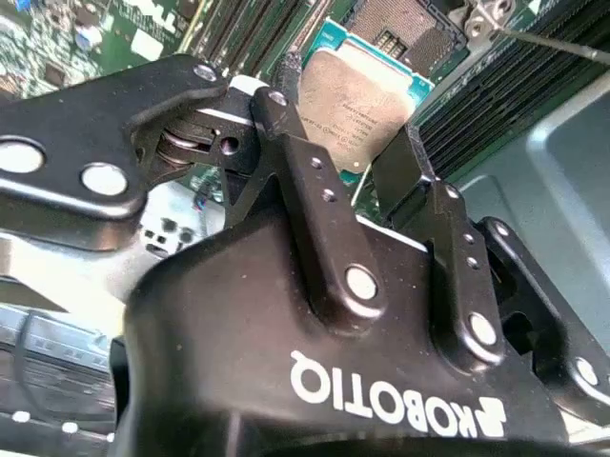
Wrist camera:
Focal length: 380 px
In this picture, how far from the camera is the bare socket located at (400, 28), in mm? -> 171 mm
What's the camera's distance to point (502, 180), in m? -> 0.210 m
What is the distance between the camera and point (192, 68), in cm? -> 9.4 cm
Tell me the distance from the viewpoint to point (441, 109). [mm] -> 200 mm
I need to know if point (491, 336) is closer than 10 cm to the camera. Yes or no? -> yes
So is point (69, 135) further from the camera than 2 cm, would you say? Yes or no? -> yes
